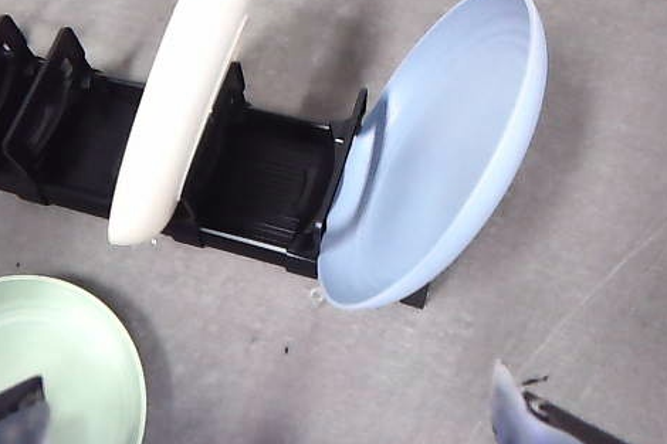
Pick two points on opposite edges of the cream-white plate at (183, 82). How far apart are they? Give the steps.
True size ≈ 3.5 cm
Opposite edges: (147, 78), (214, 103)
Size in the image = √((214 − 147)² + (103 − 78)²) = 72 px
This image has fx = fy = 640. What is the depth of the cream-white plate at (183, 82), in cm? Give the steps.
Depth = focal length × true size ÷ size in the image = 640 × 3.5 ÷ 72 = 31.1 cm
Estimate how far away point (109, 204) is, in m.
0.466
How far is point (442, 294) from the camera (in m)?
0.438
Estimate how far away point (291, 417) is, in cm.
42.4
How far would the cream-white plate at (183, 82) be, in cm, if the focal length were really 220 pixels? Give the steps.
Depth = focal length × true size ÷ size in the image = 220 × 3.5 ÷ 72 = 10.7 cm
